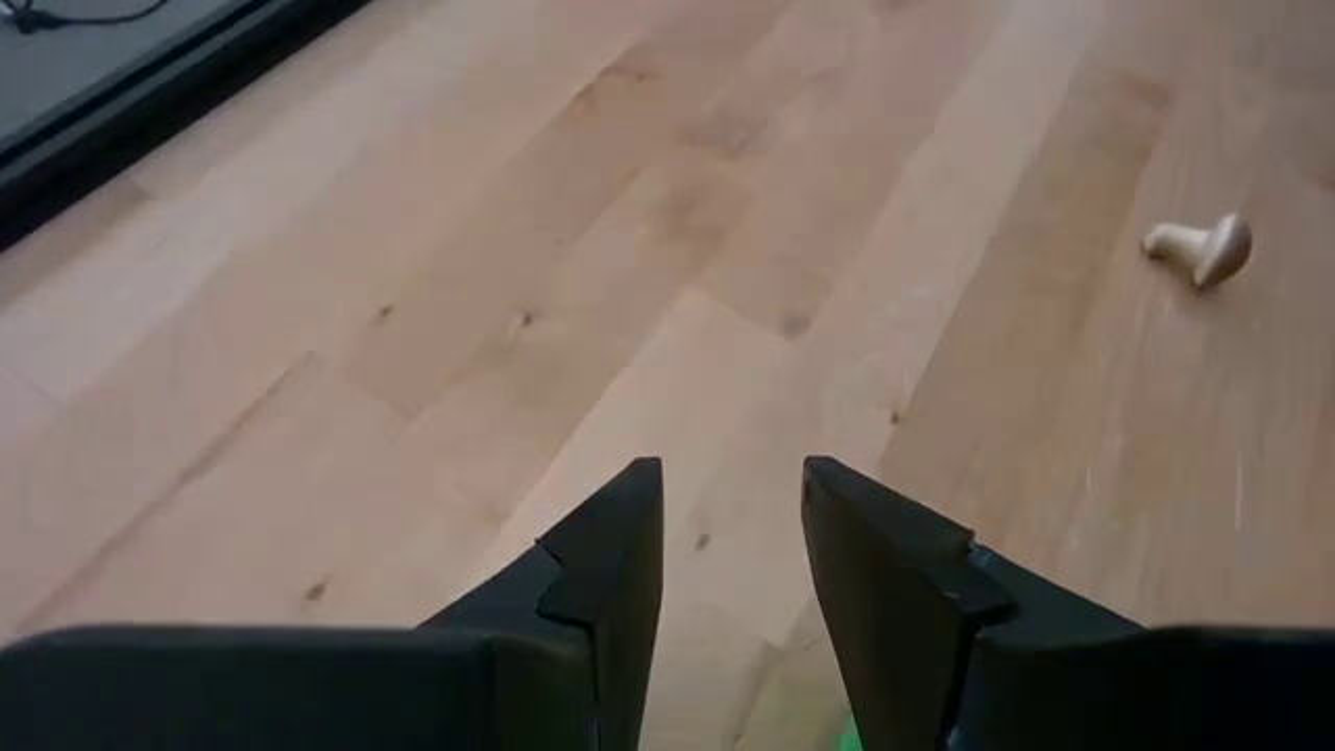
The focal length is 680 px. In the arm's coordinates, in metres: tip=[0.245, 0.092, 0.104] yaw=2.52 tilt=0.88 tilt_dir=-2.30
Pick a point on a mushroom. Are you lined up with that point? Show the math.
Mushroom: at (1212, 251)
Where the gripper would land if lowered straight down: (664, 627)
Gap right in the picture ≈ 0.221 m
Gap up in the picture ≈ 0.143 m
Picture right, in the arm's axes = (cos(yaw), sin(yaw)) = (cos(2.52), sin(2.52)) = (-0.813, 0.582)
Picture up, in the arm's axes = (-sin(yaw), cos(yaw)) = (-0.582, -0.813)
Move = gap right · picture right + gap up · picture up = 0.221 · (-0.813, 0.582) + 0.143 · (-0.582, -0.813) = (-0.263, 0.012) m
Goal = tip + move = (0.245, 0.092) + (-0.263, 0.012) = (-0.018, 0.104) m
Length of the move = √((-0.263)² + 0.012²) = 0.263 m
Lined up (within 0.02 m)? 0.263 ≥ 0.02, so no
